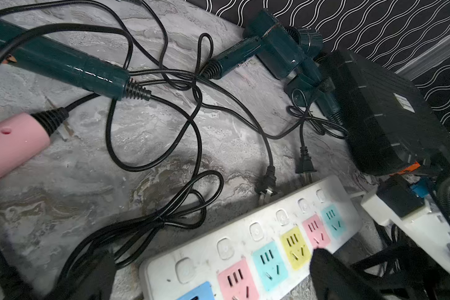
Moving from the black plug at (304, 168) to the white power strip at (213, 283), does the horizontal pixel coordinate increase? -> no
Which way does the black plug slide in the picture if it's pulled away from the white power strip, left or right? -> right
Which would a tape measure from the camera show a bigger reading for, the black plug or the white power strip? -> the black plug
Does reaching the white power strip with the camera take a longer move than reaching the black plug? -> no
